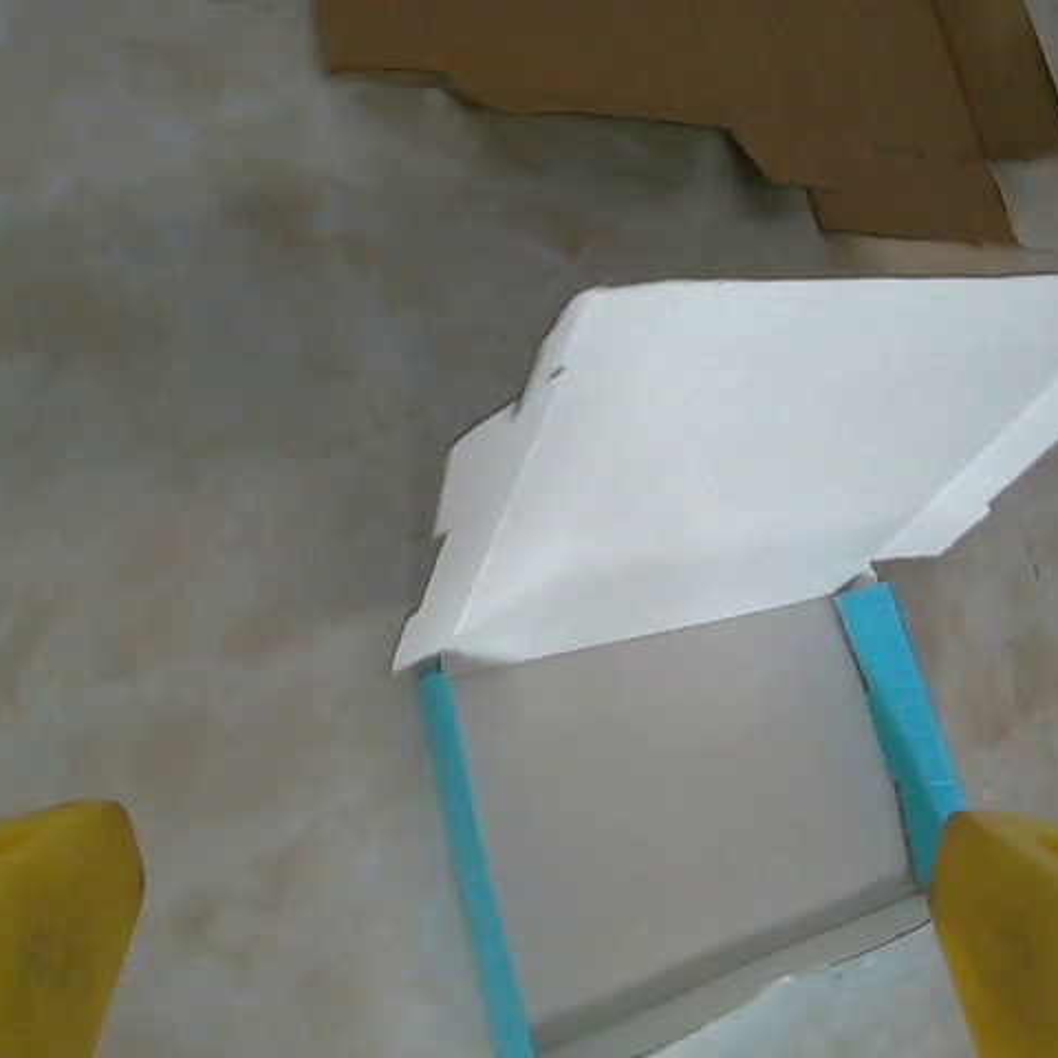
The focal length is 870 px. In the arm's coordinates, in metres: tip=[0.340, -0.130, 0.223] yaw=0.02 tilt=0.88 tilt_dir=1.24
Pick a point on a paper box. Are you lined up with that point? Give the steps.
Paper box: at (671, 743)
Spot straight below the gripper: (283, 851)
Gap right in the picture ≈ 0.142 m
Gap up in the picture ≈ 0.041 m
Picture right, in the arm's axes = (cos(yaw), sin(yaw)) = (cos(0.02), sin(0.02)) = (1.000, 0.020)
Picture up, in the arm's axes = (-sin(yaw), cos(yaw)) = (-0.020, 1.000)
Move = gap right · picture right + gap up · picture up = 0.142 · (1.000, 0.020) + 0.041 · (-0.020, 1.000) = (0.141, 0.044) m
Target = tip + move = (0.340, -0.130) + (0.141, 0.044) = (0.481, -0.086) m
Distance to move = √(0.141² + 0.044²) = 0.148 m
Lined up (within 0.02 m)? 0.148 ≥ 0.02, so no
